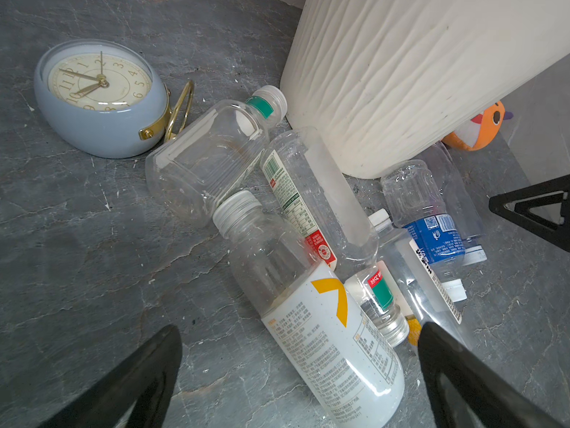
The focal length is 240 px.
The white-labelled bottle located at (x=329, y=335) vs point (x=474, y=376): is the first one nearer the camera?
No.
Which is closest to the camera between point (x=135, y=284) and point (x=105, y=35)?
Point (x=135, y=284).
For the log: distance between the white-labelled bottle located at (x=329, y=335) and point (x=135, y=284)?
15.1 cm.
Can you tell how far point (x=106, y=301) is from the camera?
18.8 cm.
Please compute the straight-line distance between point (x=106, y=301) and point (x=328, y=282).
16.2 cm.
